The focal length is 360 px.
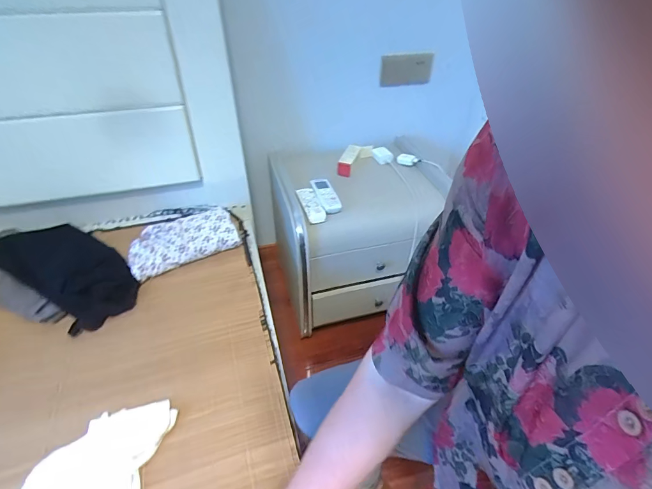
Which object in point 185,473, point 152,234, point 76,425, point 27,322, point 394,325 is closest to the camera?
point 394,325

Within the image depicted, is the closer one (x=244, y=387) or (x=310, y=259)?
(x=244, y=387)

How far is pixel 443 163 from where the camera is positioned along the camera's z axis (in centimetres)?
151.9

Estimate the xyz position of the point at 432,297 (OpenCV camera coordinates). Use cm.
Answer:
(8.9, 4.4, 30.3)

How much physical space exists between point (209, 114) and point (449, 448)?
120.0 cm

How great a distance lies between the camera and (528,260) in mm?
226

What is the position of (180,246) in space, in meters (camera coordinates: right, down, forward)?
(-0.342, 0.005, 0.853)

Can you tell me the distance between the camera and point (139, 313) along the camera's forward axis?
0.741 metres

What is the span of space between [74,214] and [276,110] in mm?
733

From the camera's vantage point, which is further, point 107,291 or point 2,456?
point 107,291

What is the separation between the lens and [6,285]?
77.9cm

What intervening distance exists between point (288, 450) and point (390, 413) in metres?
0.276

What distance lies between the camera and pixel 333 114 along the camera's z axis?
1.615 meters

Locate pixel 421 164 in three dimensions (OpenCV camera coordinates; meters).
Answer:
(0.299, -0.251, 1.136)

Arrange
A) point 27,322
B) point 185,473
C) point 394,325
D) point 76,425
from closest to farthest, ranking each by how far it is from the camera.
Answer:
point 394,325, point 185,473, point 76,425, point 27,322

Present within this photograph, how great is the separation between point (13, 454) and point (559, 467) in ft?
2.381

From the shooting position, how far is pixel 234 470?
527mm

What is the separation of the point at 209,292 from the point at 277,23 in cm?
68.4

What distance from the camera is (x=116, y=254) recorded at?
0.888 m

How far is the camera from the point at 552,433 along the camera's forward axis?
240 millimetres

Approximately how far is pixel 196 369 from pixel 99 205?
62.5 cm

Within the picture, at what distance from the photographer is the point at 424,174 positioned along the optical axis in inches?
43.77

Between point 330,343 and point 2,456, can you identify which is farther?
point 330,343
